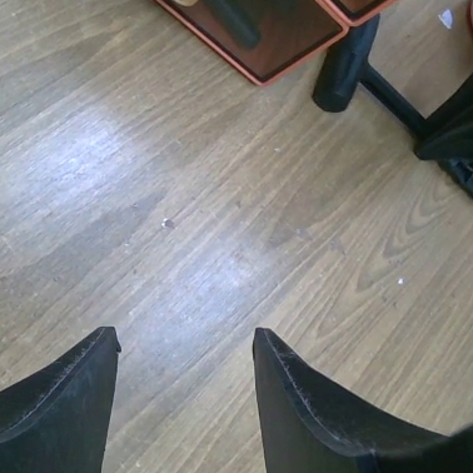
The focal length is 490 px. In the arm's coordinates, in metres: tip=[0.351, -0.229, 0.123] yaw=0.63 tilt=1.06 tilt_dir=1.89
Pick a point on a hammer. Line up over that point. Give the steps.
Hammer: at (352, 74)
Spot straight below the gripper: (93, 336)
Error right in the image: about 0.157 m
Error up in the image: about 0.164 m
Image right, in the arm's axes = (cos(yaw), sin(yaw)) = (cos(0.63), sin(0.63)) = (0.808, 0.589)
Image up, in the arm's axes = (-sin(yaw), cos(yaw)) = (-0.589, 0.808)
Move = error right * image right + error up * image up = 0.157 * (0.808, 0.589) + 0.164 * (-0.589, 0.808) = (0.030, 0.225) m
Goal = tip + move = (0.351, -0.229) + (0.030, 0.225) = (0.381, -0.004) m
Distance to move = sqrt(0.030^2 + 0.225^2) = 0.227 m
Lined up before moving (within 0.02 m)? 0.227 >= 0.02, so no
